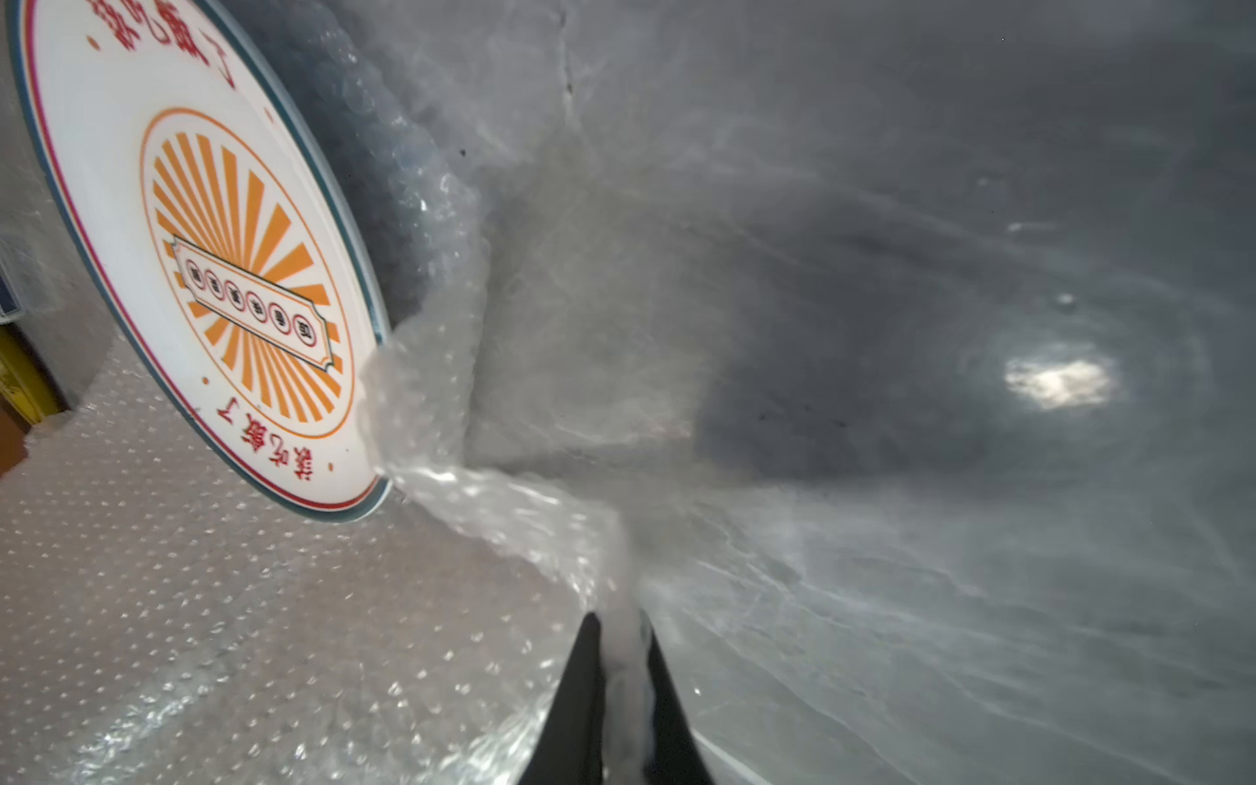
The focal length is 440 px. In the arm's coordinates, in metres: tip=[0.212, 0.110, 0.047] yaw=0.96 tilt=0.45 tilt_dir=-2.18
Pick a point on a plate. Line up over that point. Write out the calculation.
Plate: pixel (207, 216)
Going straight down, the gripper lands at: (679, 513)
Offset right in the picture: about -0.186 m
Offset up in the picture: about 0.067 m
Picture right, in the arm's axes = (cos(yaw), sin(yaw)) = (cos(0.96), sin(0.96)) = (0.574, 0.819)
Picture up, in the arm's axes = (-sin(yaw), cos(yaw)) = (-0.819, 0.574)
Move = offset right * picture right + offset up * picture up = -0.186 * (0.574, 0.819) + 0.067 * (-0.819, 0.574) = (-0.162, -0.114) m
Target = tip + move = (0.212, 0.110) + (-0.162, -0.114) = (0.050, -0.004) m
Length of the move = sqrt((-0.162)^2 + (-0.114)^2) = 0.198 m
Already lined up (within 0.02 m)? 0.198 >= 0.02, so no
